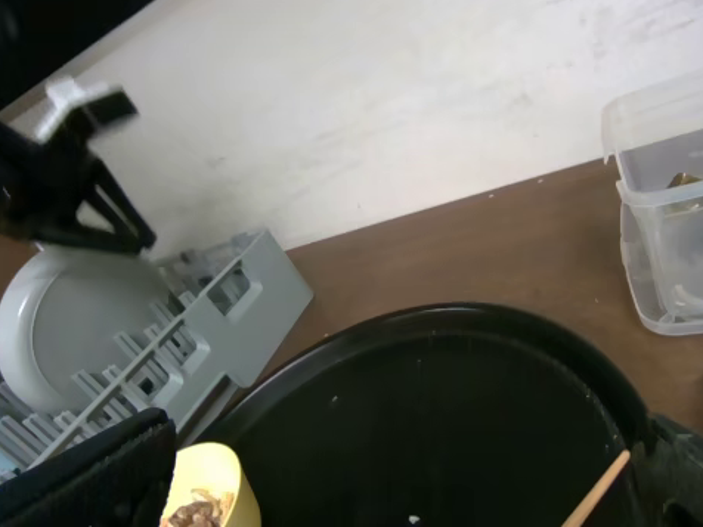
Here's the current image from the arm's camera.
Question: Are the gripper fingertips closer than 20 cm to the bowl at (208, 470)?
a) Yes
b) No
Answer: b

